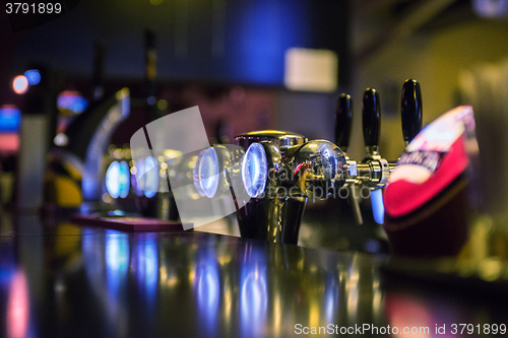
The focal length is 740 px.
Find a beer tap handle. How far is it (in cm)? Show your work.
Pixel: (410, 110)
Edges: (406, 145), (411, 79)
Span in the image = sqrt((411 - 406)**2 + (145 - 79)**2) = 66 px
Actual span ~ 9.5 cm
Distance from the camera = focal length * actual span / span in the image = 740 * 9.5 / 66 = 106.5 cm
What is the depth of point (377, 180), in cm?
103.1
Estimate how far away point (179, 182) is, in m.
1.506
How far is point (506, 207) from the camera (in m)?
0.649
